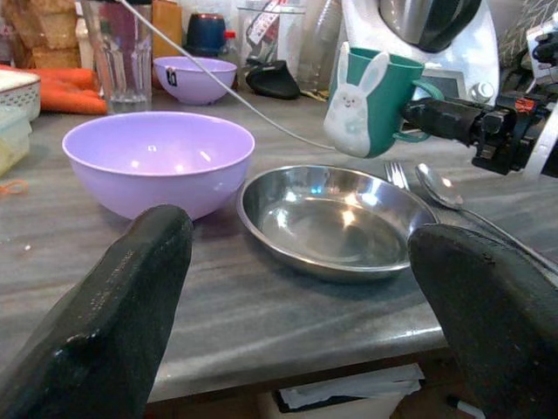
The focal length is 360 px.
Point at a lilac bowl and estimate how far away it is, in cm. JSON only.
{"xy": [142, 161], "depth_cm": 31.8}
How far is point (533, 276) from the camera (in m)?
0.068
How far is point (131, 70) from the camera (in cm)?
45.4
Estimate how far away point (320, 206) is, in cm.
31.8
